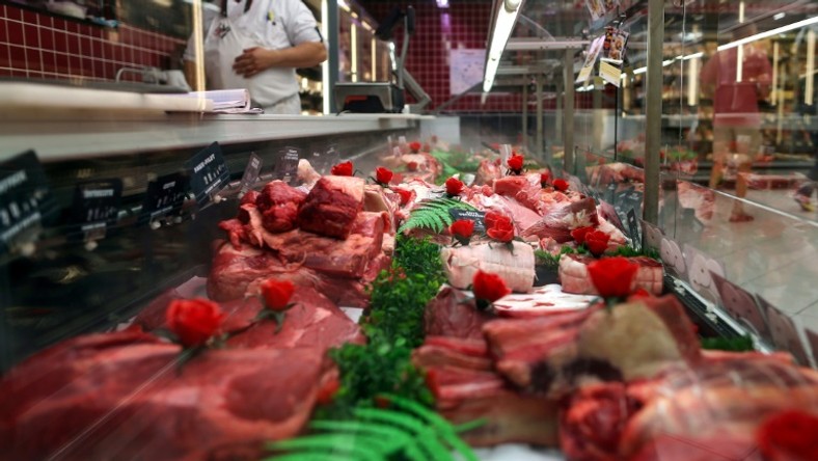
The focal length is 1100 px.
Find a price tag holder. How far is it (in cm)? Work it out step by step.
Location: (208, 173)
Opposite edges: (201, 205), (214, 142)
Size in pixels = √((214 - 201)² + (205 - 142)²) = 64 px
Actual size ≈ 7.0 cm
Depth = focal length × actual size / size in pixels = 1100 × 7.0 / 64 = 120.3 cm
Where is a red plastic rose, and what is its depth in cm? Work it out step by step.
Location: (193, 320)
Opposite edges: (165, 319), (221, 322)
Size in pixels = √((221 - 165)² + (322 - 319)²) = 56 px
Actual size ≈ 4.7 cm
Depth = focal length × actual size / size in pixels = 1100 × 4.7 / 56 = 92.3 cm
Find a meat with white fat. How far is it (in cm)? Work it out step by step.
Location: (491, 264)
Opposite edges: (440, 258), (533, 266)
Size in pixels = √((533 - 440)² + (266 - 258)²) = 93 px
Actual size ≈ 10.7 cm
Depth = focal length × actual size / size in pixels = 1100 × 10.7 / 93 = 126.6 cm
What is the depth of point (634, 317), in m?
0.902
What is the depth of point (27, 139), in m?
0.872
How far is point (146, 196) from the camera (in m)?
1.102
